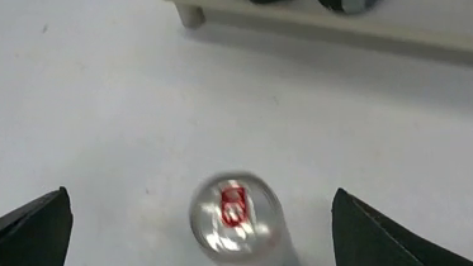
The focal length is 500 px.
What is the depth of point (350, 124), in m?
0.429
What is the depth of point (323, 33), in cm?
47.2
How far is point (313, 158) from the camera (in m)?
0.423
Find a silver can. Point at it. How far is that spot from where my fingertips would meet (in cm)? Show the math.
Where the fingertips would meet: at (199, 206), depth ~ 14.9 cm
Silver can: at (236, 213), depth ~ 27.8 cm
Ahead = object depth - fingertip depth = 27.8 - 14.9 = 12.9 cm
Right of the fingertips ~ 1.6 cm
Down from the fingertips ~ 2.0 cm
Total distance = sqrt(ahead**2 + right**2 + down**2) = sqrt(12.9**2 + 1.6**2 + 2.0**2) = 13.2 cm
